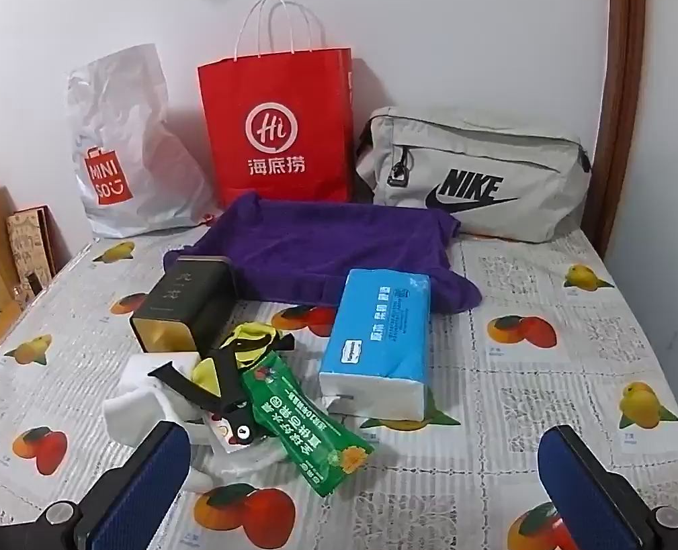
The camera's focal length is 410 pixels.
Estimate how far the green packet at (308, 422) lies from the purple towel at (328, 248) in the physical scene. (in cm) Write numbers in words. thirty-three centimetres
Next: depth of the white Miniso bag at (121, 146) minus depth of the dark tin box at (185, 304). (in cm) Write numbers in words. sixteen centimetres
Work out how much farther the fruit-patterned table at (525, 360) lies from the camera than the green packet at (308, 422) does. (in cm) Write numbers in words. nine centimetres
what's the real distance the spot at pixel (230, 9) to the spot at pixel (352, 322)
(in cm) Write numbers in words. sixty-two centimetres
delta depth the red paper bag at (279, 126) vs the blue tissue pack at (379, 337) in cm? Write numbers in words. twenty-seven centimetres
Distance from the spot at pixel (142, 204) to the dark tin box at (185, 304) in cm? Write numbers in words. thirty-two centimetres
